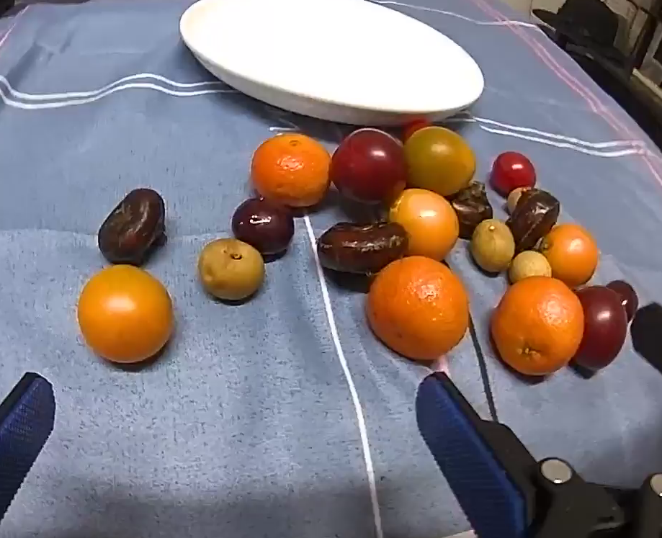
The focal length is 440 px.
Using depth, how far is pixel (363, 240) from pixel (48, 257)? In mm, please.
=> 147 millimetres
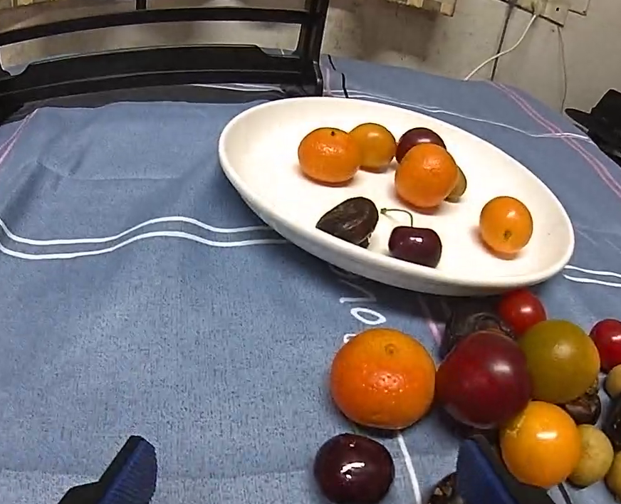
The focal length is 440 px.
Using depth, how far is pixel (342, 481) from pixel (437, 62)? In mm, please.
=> 1213 millimetres
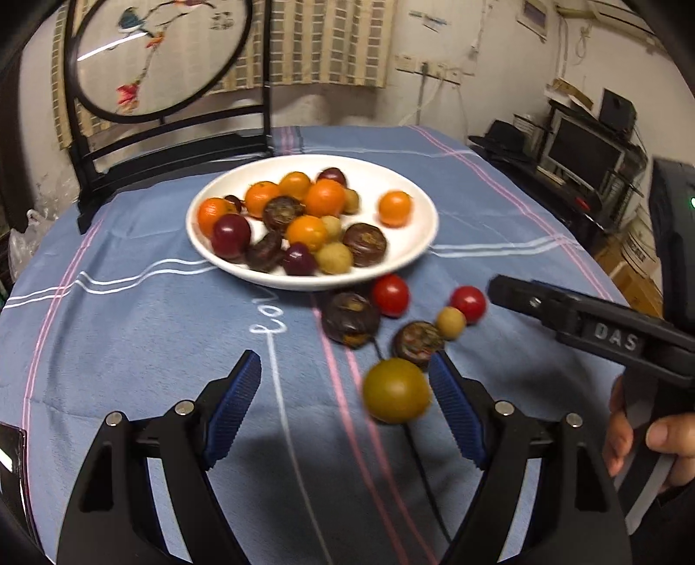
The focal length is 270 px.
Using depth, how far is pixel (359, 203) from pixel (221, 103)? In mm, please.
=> 928 millimetres
